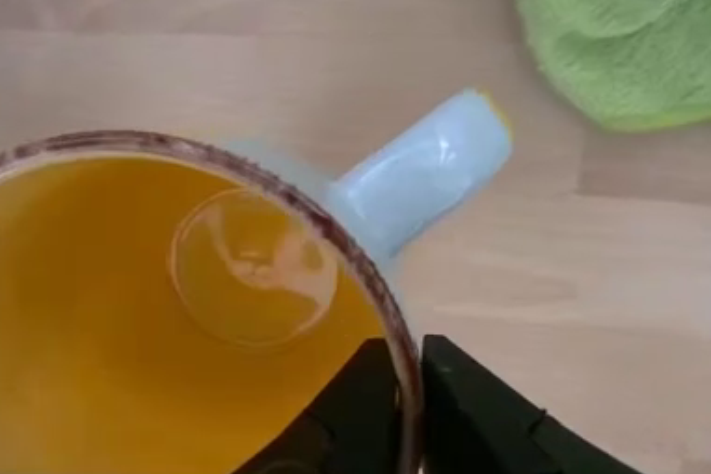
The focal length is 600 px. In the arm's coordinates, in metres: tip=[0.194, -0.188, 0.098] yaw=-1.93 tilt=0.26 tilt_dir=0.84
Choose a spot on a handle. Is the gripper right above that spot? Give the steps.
Handle: pixel (412, 181)
Spot straight below the gripper: (454, 239)
Error right in the image ~ -0.001 m
Error up in the image ~ 0.032 m
Image right, in the arm's axes = (cos(yaw), sin(yaw)) = (cos(-1.93), sin(-1.93)) = (-0.352, -0.936)
Image up, in the arm's axes = (-sin(yaw), cos(yaw)) = (0.936, -0.352)
Move = error right * image right + error up * image up = -0.001 * (-0.352, -0.936) + 0.032 * (0.936, -0.352) = (0.030, -0.010) m
Goal = tip + move = (0.194, -0.188) + (0.030, -0.010) = (0.224, -0.198) m
Distance to move = sqrt(0.030**2 + (-0.010)**2) = 0.032 m
Lined up (within 0.02 m)? 0.032 >= 0.02, so no
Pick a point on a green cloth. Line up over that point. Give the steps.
Green cloth: pixel (702, 19)
Spot straight below the gripper: (454, 239)
Error right in the image ~ 0.065 m
Error up in the image ~ 0.067 m
Image right, in the arm's axes = (cos(yaw), sin(yaw)) = (cos(-1.93), sin(-1.93)) = (-0.352, -0.936)
Image up, in the arm's axes = (-sin(yaw), cos(yaw)) = (0.936, -0.352)
Move = error right * image right + error up * image up = 0.065 * (-0.352, -0.936) + 0.067 * (0.936, -0.352) = (0.040, -0.084) m
Goal = tip + move = (0.194, -0.188) + (0.040, -0.084) = (0.234, -0.272) m
Distance to move = sqrt(0.040**2 + (-0.084)**2) = 0.093 m
Lined up to begin with (within 0.02 m)? 0.093 >= 0.02, so no
